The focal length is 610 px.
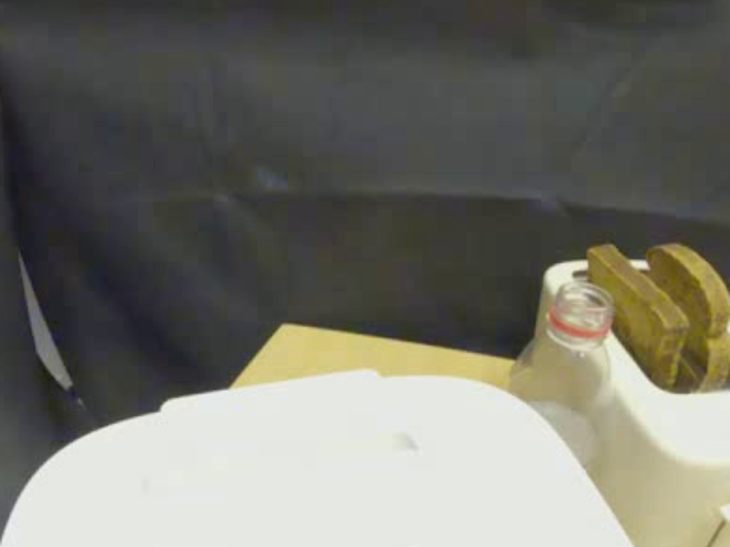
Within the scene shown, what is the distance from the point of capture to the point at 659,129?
545 mm

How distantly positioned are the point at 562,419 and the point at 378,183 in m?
0.38

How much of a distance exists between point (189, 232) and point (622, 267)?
504 millimetres

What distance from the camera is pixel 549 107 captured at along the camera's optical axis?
1.859 feet

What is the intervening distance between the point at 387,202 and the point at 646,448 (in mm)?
417

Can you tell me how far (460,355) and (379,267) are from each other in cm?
14.5

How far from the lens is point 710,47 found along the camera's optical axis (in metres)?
0.49

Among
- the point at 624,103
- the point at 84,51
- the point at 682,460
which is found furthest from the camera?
the point at 84,51

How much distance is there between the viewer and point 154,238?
0.73m

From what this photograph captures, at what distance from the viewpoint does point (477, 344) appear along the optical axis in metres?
0.70

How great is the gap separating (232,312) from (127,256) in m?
0.17

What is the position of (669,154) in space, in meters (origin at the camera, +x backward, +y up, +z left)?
(-0.552, 0.160, -0.306)

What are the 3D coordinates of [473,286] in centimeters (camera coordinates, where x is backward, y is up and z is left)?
(-66.8, -1.4, -12.1)

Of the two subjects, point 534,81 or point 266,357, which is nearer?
point 534,81

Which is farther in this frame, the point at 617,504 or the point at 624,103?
the point at 624,103

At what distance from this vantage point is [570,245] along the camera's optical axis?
0.62 metres

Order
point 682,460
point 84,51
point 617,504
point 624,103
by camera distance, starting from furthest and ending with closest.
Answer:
point 84,51
point 624,103
point 617,504
point 682,460

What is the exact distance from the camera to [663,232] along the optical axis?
0.59m

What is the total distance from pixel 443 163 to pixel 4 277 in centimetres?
55.3

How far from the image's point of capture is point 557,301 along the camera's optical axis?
32.1 centimetres

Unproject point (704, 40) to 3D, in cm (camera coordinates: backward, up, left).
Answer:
(-49.0, 29.7, -32.9)

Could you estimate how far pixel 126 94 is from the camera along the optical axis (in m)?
0.64

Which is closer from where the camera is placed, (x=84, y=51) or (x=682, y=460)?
(x=682, y=460)
